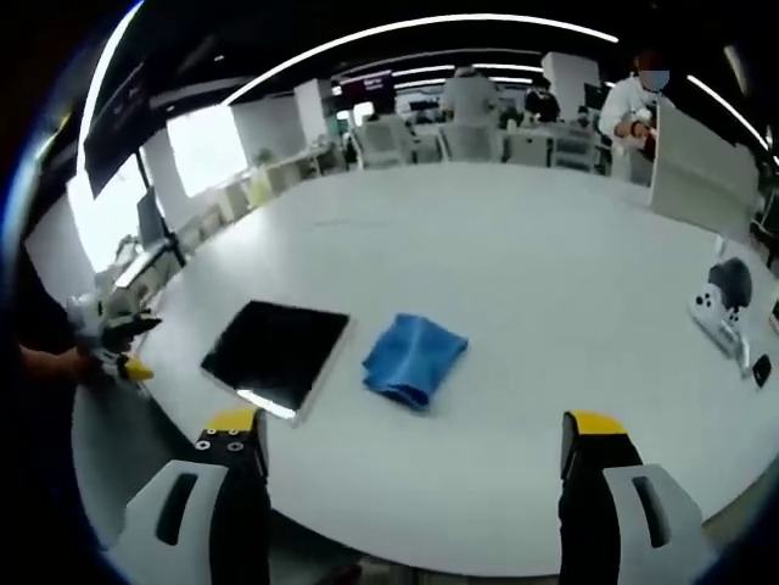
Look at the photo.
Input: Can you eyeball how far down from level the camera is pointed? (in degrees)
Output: 39 degrees
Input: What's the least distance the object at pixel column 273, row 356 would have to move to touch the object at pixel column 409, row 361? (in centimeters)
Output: 5.0 centimeters
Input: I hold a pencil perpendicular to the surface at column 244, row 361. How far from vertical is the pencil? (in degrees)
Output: 1 degree
